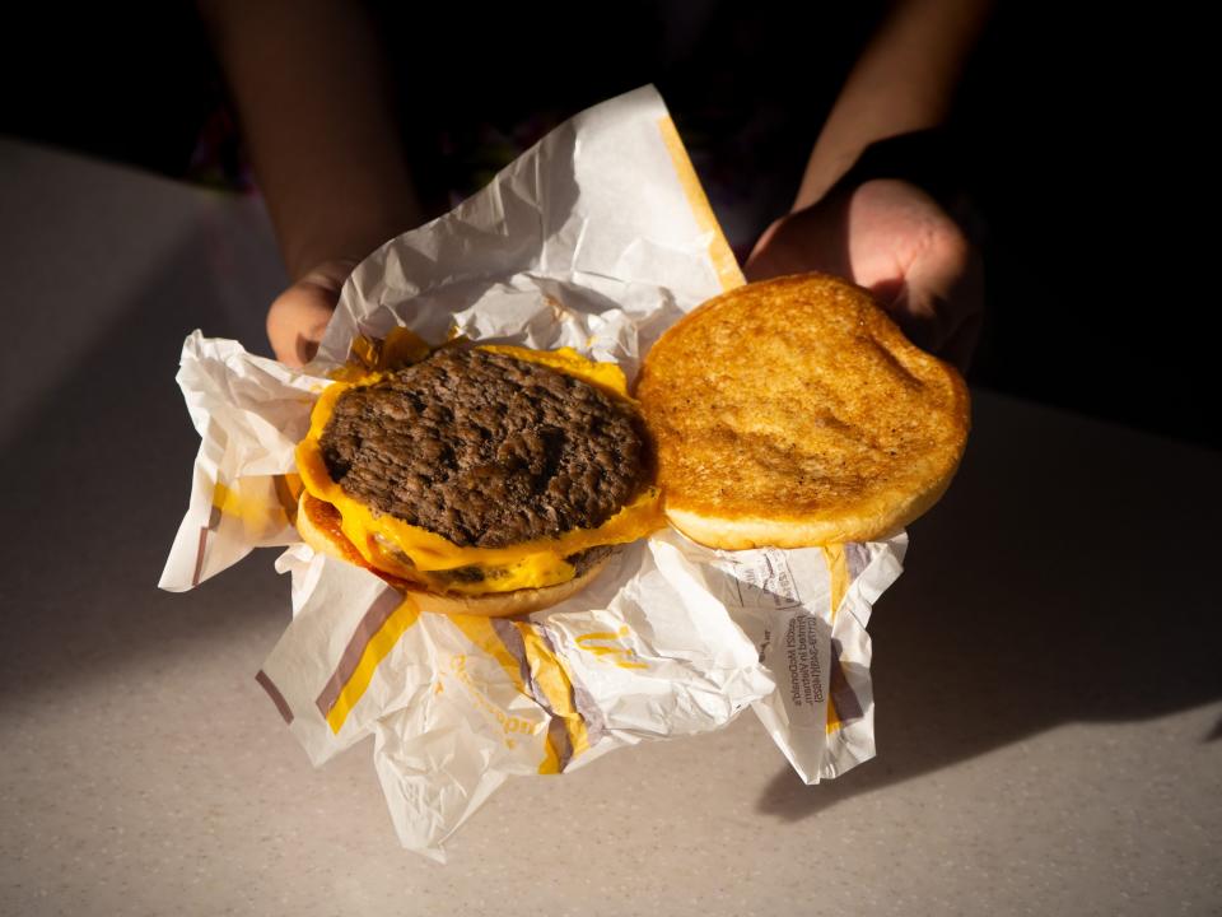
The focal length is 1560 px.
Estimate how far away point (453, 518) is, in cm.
46.0
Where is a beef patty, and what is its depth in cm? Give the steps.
Location: (485, 448)
Opposite edges: (322, 436), (643, 461)
Size in pixels = √((643 − 322)² + (461 − 436)²) = 322 px
Real size ≈ 9.9 cm
Depth = focal length × real size ÷ size in pixels = 1560 × 9.9 ÷ 322 = 48.0 cm
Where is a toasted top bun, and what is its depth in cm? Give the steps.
Location: (800, 417)
Opposite edges: (642, 406), (965, 429)
Size in pixels = √((965 − 642)² + (429 − 406)²) = 324 px
Real size ≈ 10.3 cm
Depth = focal length × real size ÷ size in pixels = 1560 × 10.3 ÷ 324 = 49.6 cm
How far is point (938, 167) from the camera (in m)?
0.660
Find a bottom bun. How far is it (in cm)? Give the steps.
Location: (485, 604)
Opposite edges: (297, 530), (561, 601)
Size in pixels = √((561 − 297)² + (601 − 530)²) = 273 px
Real size ≈ 8.1 cm
Depth = focal length × real size ÷ size in pixels = 1560 × 8.1 ÷ 273 = 46.3 cm
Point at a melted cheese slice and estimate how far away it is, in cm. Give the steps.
Location: (444, 553)
Opposite edges: (304, 487), (661, 510)
Size in pixels = √((661 − 304)² + (510 − 487)²) = 358 px
Real size ≈ 10.5 cm
Depth = focal length × real size ÷ size in pixels = 1560 × 10.5 ÷ 358 = 45.8 cm
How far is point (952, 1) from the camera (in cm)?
68.5
